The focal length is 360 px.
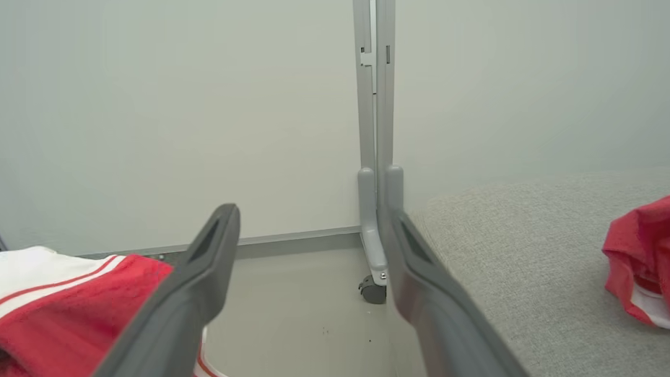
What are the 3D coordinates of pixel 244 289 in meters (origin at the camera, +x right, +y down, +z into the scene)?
(-0.214, 0.241, 0.816)

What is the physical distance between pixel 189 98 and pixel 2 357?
610 mm

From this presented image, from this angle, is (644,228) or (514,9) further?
(514,9)

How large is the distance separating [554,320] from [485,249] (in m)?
0.097

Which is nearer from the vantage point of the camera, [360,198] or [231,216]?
[231,216]

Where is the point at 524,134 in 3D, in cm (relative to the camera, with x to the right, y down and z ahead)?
(41.4, -11.8, 82.0)

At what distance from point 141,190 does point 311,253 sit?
1.467 feet

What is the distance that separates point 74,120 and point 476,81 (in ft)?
2.819

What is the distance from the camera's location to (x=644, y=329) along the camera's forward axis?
0.843 feet

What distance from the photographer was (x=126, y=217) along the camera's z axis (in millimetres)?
812

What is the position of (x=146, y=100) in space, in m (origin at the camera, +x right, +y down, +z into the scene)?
(-0.395, -0.186, 0.700)

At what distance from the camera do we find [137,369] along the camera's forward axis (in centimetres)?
5.8

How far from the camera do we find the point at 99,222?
2.651 feet

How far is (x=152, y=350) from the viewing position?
0.062 meters

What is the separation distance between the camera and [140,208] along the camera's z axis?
2.643ft

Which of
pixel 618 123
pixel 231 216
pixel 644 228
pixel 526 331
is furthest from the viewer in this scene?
pixel 618 123

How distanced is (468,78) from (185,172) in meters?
0.644

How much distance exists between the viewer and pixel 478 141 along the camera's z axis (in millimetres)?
818

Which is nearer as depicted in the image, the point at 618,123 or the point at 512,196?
the point at 512,196

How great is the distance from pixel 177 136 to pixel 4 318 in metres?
0.613

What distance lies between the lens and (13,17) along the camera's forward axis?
59.7 centimetres

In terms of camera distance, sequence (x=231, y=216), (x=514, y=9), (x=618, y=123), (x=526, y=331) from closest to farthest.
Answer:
(x=231, y=216), (x=526, y=331), (x=514, y=9), (x=618, y=123)

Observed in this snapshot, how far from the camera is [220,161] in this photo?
779 mm
